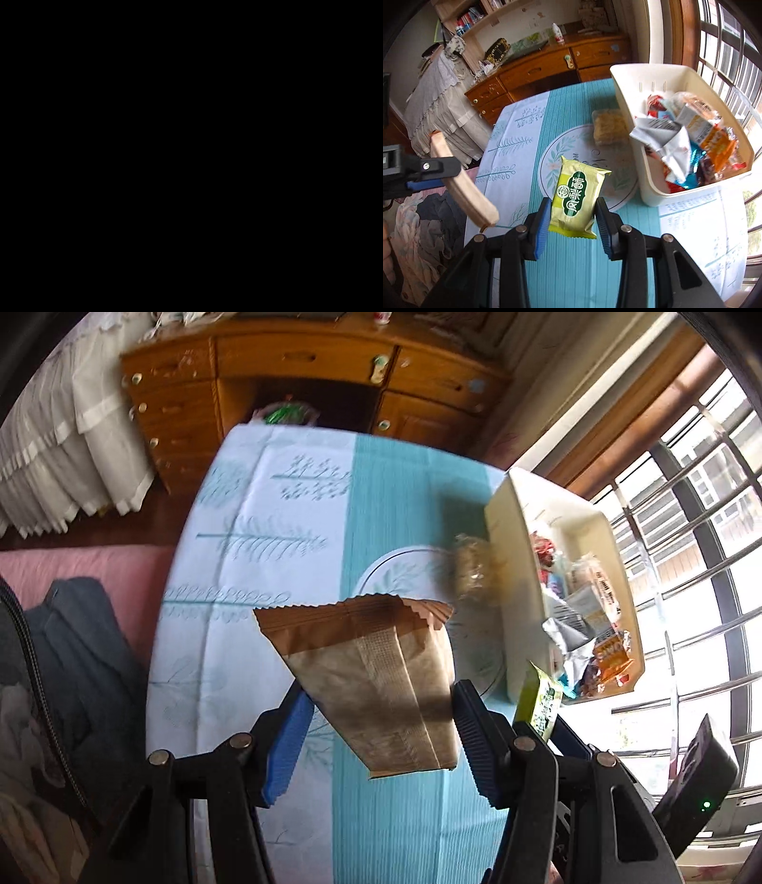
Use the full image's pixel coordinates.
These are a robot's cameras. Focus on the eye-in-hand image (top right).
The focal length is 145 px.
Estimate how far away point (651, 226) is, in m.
0.19
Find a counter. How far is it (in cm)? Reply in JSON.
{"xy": [572, 272], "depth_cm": 18.5}
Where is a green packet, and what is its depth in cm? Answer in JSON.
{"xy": [577, 199], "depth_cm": 11.7}
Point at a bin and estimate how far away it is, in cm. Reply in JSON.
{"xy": [629, 114], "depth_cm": 20.8}
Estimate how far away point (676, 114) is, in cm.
22.2
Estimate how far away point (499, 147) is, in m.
0.38
